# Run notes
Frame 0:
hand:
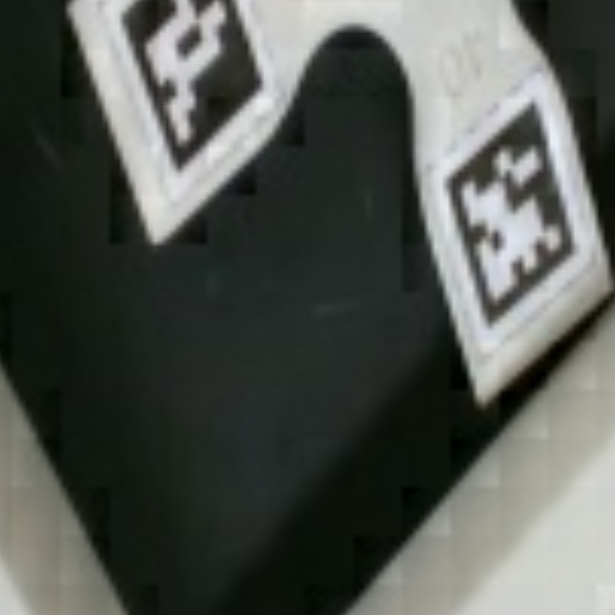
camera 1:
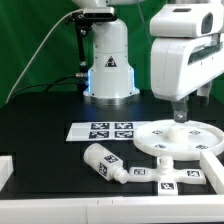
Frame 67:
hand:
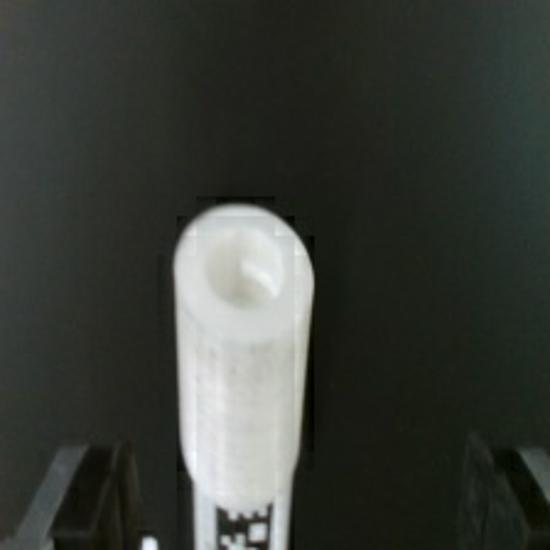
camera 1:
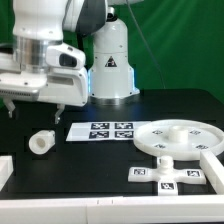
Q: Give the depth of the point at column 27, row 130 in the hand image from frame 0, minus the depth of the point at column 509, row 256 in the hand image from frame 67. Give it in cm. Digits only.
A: 2.8
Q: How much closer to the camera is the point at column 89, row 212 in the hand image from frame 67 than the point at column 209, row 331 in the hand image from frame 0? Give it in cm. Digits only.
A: 6.9
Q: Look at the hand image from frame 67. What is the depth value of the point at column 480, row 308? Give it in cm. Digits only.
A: 17.9
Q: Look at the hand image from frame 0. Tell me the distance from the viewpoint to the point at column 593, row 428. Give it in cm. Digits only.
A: 18.7
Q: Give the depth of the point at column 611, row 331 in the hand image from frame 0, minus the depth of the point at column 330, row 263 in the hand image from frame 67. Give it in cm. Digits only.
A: 3.6
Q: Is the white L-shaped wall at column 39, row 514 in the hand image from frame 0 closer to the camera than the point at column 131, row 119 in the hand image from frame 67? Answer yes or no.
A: no
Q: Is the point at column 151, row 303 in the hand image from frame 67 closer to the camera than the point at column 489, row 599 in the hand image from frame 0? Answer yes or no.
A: yes
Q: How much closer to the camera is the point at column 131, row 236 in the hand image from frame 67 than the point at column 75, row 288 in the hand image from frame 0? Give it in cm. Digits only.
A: 6.4
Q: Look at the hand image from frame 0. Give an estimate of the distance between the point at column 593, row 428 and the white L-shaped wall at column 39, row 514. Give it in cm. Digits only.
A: 11.4
